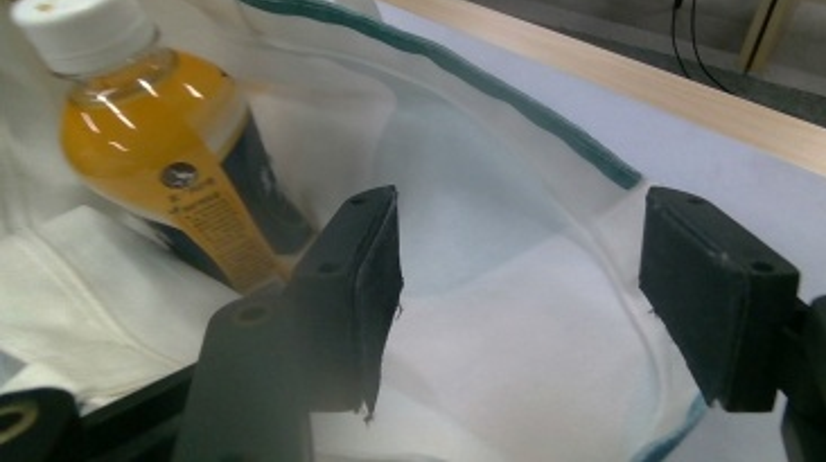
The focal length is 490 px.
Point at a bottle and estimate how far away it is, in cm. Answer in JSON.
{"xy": [161, 143], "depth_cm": 15.6}
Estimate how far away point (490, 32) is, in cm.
44.5
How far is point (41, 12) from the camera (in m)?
0.134
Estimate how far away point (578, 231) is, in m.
0.196
